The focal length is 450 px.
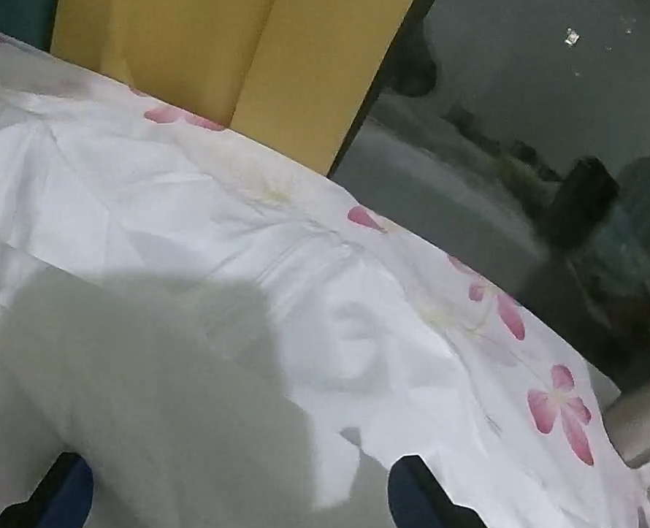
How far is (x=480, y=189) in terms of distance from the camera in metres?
0.580

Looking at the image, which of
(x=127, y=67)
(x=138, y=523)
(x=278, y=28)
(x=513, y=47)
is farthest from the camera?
(x=513, y=47)

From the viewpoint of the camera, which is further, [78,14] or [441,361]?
[78,14]

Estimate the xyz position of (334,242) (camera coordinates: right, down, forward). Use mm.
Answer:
(5, -11, 228)

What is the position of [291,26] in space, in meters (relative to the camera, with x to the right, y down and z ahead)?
(-0.018, -0.186, 0.315)

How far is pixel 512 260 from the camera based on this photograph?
0.619 m

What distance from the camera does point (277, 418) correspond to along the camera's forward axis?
0.135m

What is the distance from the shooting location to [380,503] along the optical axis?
0.432ft

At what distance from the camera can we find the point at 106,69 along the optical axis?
1.197 ft

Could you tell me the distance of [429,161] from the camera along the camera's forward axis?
0.554 m

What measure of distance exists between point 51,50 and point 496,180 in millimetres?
556

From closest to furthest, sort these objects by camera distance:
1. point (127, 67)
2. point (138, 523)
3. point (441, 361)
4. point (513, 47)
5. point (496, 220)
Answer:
point (138, 523)
point (441, 361)
point (127, 67)
point (513, 47)
point (496, 220)

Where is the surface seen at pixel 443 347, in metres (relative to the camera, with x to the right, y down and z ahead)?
(0.059, 0.038, 0.212)

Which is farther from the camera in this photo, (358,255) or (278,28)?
(278,28)

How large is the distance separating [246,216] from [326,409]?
10.5 centimetres

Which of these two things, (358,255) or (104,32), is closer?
(358,255)

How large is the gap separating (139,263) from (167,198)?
0.039 m

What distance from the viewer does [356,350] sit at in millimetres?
180

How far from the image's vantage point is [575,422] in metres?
0.305

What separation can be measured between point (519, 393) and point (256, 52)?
0.326m

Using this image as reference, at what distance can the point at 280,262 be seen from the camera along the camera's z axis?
201 mm

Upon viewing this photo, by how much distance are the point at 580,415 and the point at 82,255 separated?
37.2cm

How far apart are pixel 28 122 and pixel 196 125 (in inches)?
7.52
